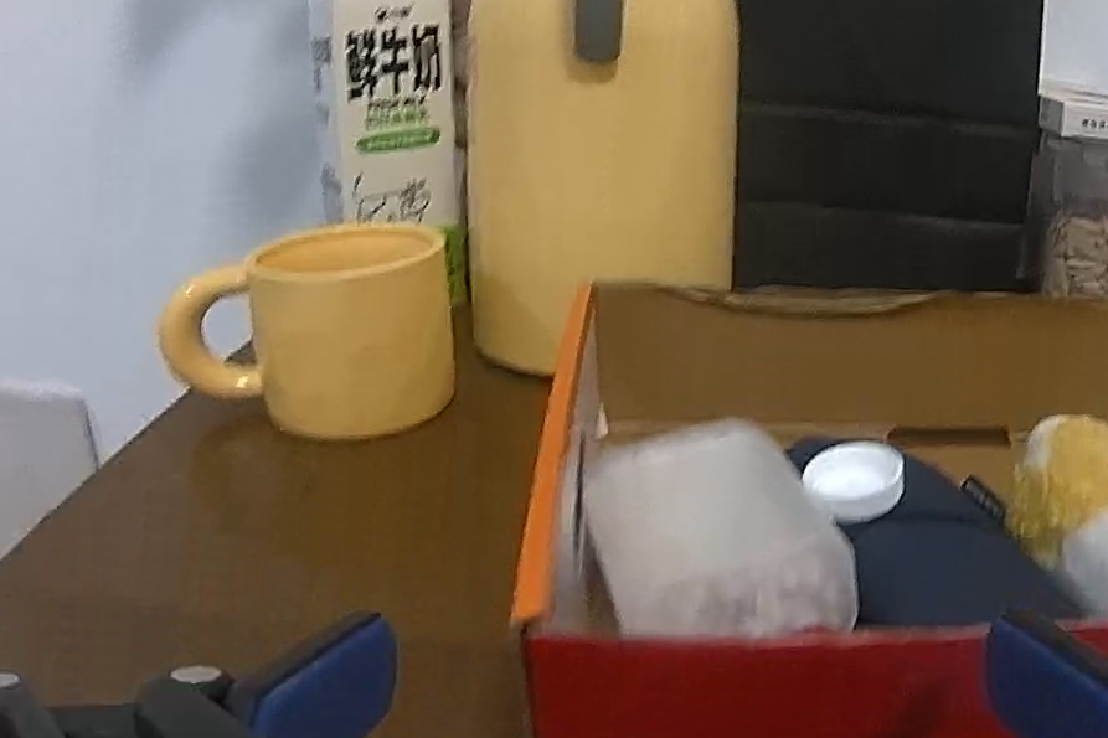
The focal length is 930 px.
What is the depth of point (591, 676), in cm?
16.9
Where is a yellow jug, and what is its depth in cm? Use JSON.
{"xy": [604, 16], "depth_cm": 37.1}
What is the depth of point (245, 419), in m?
0.41
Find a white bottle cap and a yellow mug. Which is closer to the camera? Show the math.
White bottle cap: at (859, 476), depth ~ 27.3 cm
Yellow mug: at (349, 308), depth ~ 37.0 cm
Depths: 27.3 < 37.0
Answer: white bottle cap
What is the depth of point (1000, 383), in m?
0.40
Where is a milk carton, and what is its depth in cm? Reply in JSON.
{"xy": [384, 78], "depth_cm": 48.8}
